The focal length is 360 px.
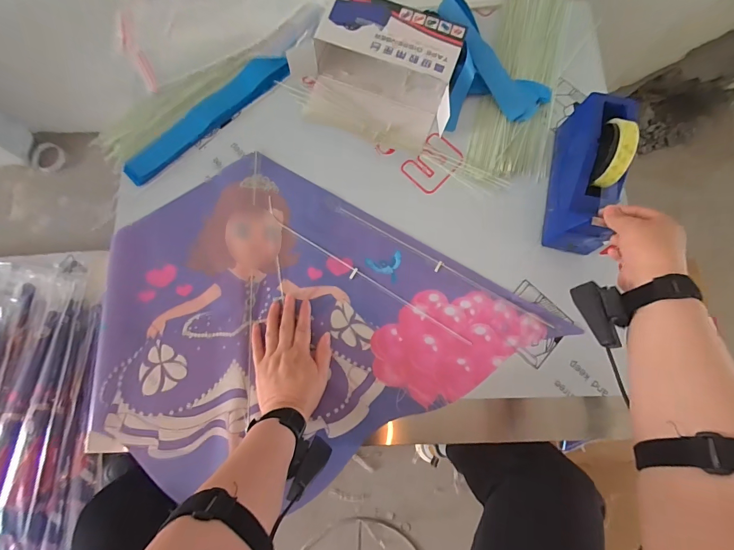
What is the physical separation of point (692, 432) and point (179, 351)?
561mm

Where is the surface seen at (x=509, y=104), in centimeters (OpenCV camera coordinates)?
(22.9, -27.3, 57.1)

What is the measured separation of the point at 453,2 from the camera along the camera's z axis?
22.67 inches

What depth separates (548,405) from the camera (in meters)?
0.604

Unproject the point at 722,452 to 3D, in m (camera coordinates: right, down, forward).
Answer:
(0.253, 0.127, 0.254)

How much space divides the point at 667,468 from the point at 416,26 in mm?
600

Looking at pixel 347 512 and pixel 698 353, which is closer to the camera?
pixel 698 353

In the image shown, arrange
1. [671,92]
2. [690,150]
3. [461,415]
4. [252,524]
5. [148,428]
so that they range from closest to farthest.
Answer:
[252,524] < [148,428] < [461,415] < [690,150] < [671,92]

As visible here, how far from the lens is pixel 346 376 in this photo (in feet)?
1.632

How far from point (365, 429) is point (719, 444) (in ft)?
1.148

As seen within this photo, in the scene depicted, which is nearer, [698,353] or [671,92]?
[698,353]

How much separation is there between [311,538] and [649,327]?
843mm

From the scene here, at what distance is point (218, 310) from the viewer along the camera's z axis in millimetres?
516

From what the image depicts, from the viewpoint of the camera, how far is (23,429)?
0.738 meters

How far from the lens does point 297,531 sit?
815mm

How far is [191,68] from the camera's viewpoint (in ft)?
1.967

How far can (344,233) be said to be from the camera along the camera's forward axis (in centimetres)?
54.1

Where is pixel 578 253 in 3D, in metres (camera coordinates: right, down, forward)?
(0.311, -0.032, 0.525)

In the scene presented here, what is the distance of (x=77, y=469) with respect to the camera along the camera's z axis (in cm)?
76.7

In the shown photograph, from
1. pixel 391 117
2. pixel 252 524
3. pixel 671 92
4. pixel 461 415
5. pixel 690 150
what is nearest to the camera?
pixel 252 524

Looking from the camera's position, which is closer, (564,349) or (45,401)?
(564,349)

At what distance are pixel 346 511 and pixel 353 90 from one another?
2.989 feet

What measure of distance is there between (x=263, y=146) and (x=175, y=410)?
410mm
